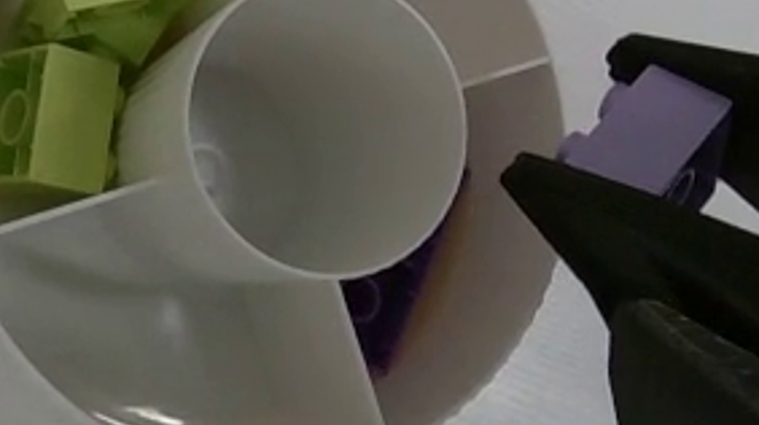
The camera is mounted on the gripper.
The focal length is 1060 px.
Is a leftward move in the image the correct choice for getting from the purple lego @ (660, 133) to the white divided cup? Yes.
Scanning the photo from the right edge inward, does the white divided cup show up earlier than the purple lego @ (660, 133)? No.
